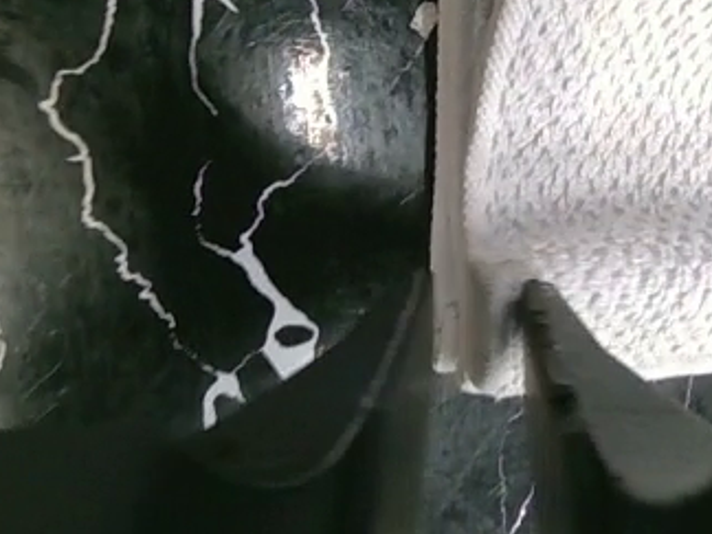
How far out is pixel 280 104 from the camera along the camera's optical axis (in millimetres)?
158

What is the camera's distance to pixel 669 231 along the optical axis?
0.156m

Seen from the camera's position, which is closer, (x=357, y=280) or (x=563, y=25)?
(x=563, y=25)

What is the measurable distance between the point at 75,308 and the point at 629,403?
10.4 cm

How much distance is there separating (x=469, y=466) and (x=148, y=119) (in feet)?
0.323

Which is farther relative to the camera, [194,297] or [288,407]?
[194,297]

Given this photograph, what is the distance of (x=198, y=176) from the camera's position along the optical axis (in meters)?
0.158

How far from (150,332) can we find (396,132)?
58 mm

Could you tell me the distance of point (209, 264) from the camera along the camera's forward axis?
0.534 ft

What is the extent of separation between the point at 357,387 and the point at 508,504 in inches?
4.33

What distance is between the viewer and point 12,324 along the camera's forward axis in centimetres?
15.7

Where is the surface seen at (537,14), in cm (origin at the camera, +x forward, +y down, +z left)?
(13.8, -4.2, -3.0)

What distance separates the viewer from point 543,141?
15.2 centimetres

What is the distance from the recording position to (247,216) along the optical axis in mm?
162

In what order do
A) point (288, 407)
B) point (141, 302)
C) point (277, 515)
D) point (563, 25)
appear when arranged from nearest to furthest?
point (277, 515) < point (288, 407) < point (563, 25) < point (141, 302)

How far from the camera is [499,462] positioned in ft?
0.627

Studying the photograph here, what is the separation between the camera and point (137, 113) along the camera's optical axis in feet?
0.500

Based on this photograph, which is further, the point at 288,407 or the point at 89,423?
the point at 89,423

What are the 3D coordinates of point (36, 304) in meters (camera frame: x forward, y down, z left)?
(0.157, 0.006, 0.054)

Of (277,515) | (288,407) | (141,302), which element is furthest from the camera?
(141,302)

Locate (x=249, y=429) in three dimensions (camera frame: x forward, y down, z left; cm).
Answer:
(8.5, 1.5, 1.0)

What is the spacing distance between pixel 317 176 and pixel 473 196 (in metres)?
0.030
